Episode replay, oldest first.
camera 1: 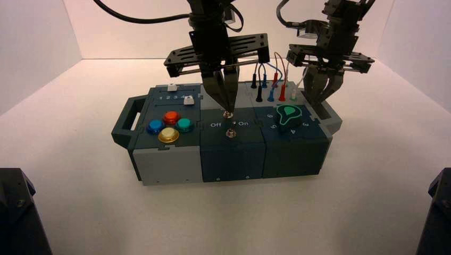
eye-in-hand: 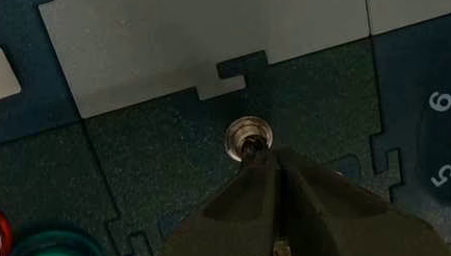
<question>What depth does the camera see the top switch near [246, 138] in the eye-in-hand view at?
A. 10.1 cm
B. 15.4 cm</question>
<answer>B. 15.4 cm</answer>
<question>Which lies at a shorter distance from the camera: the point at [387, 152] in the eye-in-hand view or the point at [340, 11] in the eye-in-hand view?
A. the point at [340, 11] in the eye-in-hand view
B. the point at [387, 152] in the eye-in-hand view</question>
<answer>A. the point at [340, 11] in the eye-in-hand view</answer>
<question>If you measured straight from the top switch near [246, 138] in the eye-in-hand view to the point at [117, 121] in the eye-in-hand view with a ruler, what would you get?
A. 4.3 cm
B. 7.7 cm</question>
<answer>A. 4.3 cm</answer>
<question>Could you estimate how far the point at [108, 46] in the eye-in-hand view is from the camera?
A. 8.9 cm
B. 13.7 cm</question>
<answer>B. 13.7 cm</answer>
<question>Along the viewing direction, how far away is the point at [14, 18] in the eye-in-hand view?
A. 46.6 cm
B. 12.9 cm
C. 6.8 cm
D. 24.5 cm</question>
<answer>B. 12.9 cm</answer>
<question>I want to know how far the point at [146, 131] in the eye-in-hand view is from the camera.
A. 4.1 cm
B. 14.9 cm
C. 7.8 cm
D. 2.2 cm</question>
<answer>B. 14.9 cm</answer>
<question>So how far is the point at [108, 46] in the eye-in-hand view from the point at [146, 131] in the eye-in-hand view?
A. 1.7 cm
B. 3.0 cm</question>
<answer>B. 3.0 cm</answer>
